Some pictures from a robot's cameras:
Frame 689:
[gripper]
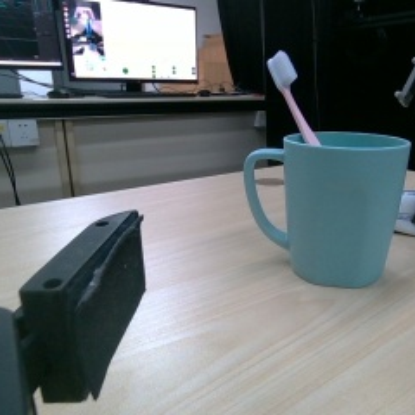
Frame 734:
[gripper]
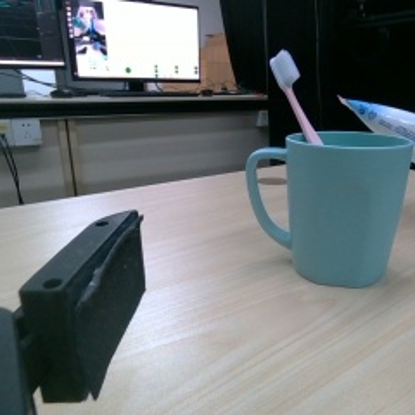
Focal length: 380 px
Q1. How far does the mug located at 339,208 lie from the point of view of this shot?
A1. approximately 243 millimeters

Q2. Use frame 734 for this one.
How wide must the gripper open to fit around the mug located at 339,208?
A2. approximately 106 millimeters

